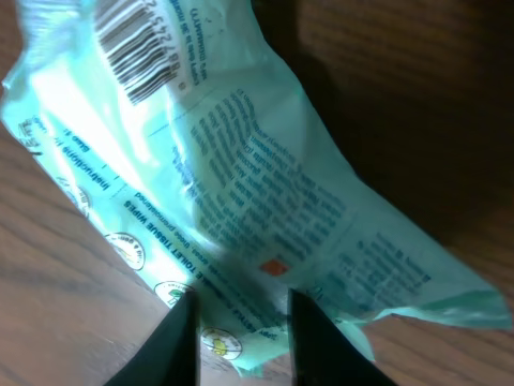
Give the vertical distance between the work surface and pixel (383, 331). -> 0.0 cm.
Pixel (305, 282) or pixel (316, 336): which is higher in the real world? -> Pixel (316, 336).
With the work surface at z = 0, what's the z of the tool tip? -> 2.6 cm.
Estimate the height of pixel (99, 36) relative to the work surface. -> 3.1 cm.
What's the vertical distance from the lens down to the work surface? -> 10.6 cm.
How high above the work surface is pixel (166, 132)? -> 3.2 cm.
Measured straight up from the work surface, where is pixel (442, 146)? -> 0.0 cm.
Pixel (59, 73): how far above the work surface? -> 3.0 cm.
